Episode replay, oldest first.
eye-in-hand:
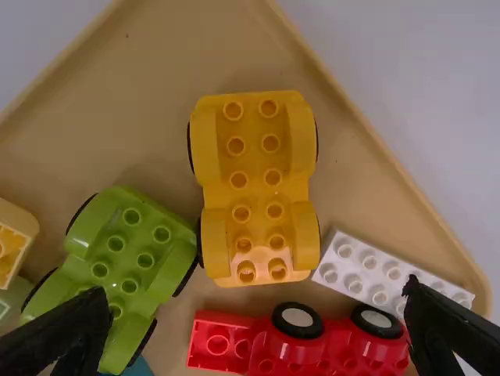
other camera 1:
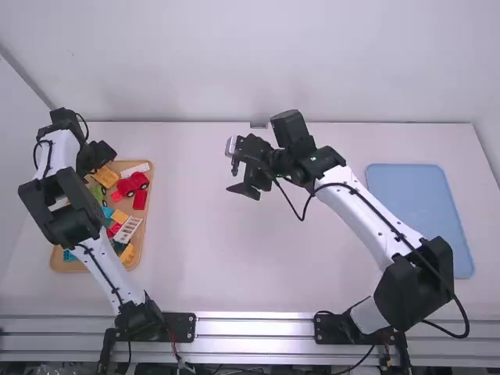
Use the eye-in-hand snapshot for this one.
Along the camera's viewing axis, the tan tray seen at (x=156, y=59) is 15.3 centimetres out.
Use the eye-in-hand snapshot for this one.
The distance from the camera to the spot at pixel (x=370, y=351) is 15.9 centimetres.
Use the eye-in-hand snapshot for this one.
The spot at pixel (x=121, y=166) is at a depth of 16.2 centimetres.
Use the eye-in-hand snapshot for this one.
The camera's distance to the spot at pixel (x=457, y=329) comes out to 7.1 centimetres.
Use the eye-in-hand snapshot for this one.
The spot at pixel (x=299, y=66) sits 15.6 centimetres from the camera.
